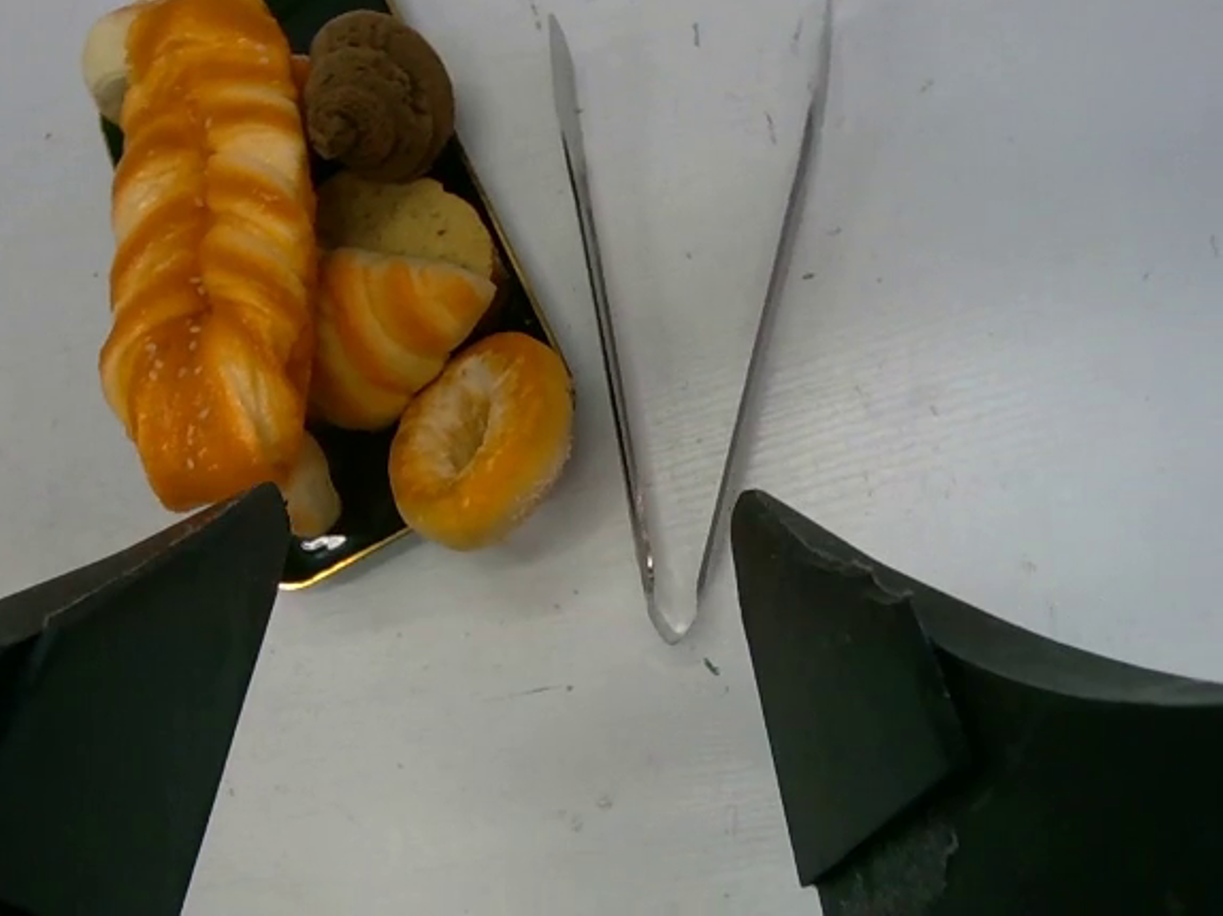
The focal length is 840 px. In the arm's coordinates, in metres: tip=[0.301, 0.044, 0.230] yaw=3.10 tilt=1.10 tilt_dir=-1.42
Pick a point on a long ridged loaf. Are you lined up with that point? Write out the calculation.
Long ridged loaf: at (201, 256)
Where the gripper would land, going straight down: (707, 544)
Error right in the picture ≈ -0.167 m
Error up in the picture ≈ 0.103 m
Picture right, in the arm's axes = (cos(yaw), sin(yaw)) = (cos(3.10), sin(3.10)) = (-0.999, 0.042)
Picture up, in the arm's axes = (-sin(yaw), cos(yaw)) = (-0.042, -0.999)
Move = error right * picture right + error up * picture up = -0.167 * (-0.999, 0.042) + 0.103 * (-0.042, -0.999) = (0.163, -0.110) m
Goal = tip + move = (0.301, 0.044) + (0.163, -0.110) = (0.464, -0.066) m
Length of the move = sqrt(0.163^2 + (-0.110)^2) = 0.197 m
Lined up (within 0.02 m)? 0.197 >= 0.02, so no
